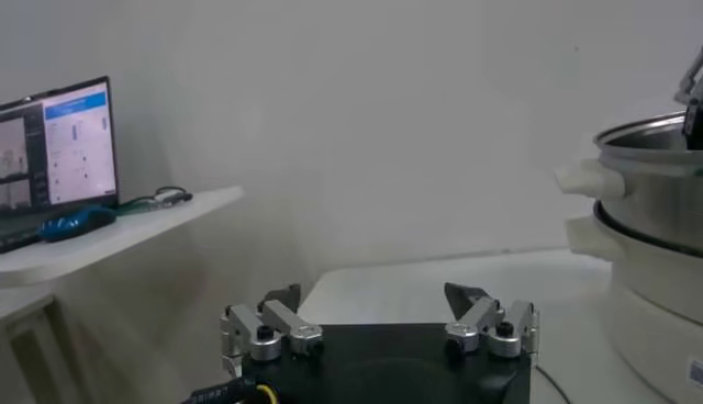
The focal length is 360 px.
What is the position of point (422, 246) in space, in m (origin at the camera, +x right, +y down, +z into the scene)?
(0.129, 0.079, 0.692)

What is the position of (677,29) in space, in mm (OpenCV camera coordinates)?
(463, -253, 515)

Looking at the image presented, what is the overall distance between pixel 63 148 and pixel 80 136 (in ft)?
0.17

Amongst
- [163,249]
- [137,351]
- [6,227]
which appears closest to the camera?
[6,227]

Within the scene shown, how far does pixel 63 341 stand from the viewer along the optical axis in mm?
1003

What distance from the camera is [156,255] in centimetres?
86.0

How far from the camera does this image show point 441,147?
640 millimetres

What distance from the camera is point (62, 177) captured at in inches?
27.62

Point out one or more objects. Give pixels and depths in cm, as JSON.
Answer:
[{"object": "laptop", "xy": [54, 143], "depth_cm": 71.1}, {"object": "side desk", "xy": [143, 221], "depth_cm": 46.8}]

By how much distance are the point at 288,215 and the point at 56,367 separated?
83.5cm

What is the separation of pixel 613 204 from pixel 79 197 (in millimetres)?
843

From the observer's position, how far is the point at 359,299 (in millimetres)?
587

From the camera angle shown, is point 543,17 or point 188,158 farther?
point 188,158

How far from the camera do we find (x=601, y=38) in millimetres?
541

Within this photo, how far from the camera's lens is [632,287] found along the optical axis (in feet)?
1.02

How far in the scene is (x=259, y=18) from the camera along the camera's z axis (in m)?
0.67

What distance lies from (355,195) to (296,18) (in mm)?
342

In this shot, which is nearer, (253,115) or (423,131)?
(423,131)
